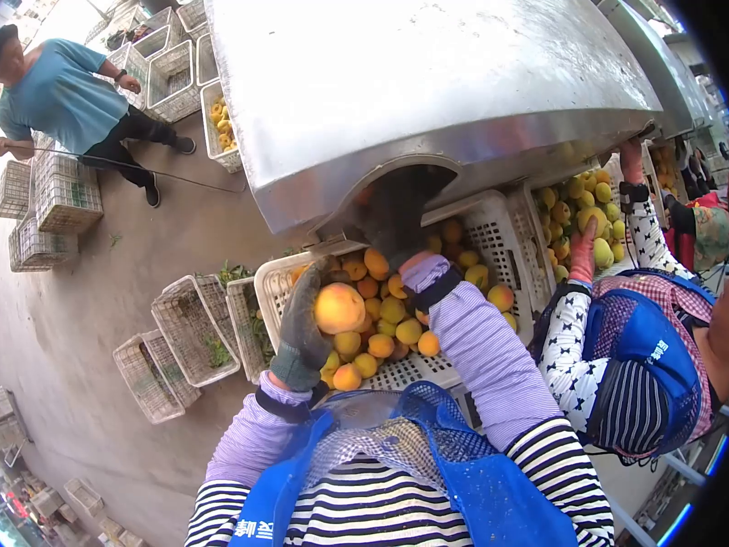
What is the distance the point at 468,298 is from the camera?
12.33 inches

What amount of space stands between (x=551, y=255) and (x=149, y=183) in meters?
2.09

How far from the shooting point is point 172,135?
119.8cm

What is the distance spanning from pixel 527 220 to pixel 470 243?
17.8cm

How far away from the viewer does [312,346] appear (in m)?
0.32

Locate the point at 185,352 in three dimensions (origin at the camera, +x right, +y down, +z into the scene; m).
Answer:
(-0.986, 0.450, 1.279)

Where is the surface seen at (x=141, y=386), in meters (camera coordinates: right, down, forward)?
(-1.405, 0.750, 1.258)

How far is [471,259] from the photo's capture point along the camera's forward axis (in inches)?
26.34

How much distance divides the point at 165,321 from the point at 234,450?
133.6cm

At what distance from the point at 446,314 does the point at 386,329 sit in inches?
15.95

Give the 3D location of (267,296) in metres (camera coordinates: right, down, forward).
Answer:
(-0.178, 0.043, 0.494)

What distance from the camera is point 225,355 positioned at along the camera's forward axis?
4.812 feet

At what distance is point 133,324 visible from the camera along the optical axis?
5.197ft

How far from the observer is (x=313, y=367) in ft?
1.07

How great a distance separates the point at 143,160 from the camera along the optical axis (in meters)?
1.25

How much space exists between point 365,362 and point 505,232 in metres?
0.44

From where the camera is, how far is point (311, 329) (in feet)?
1.03
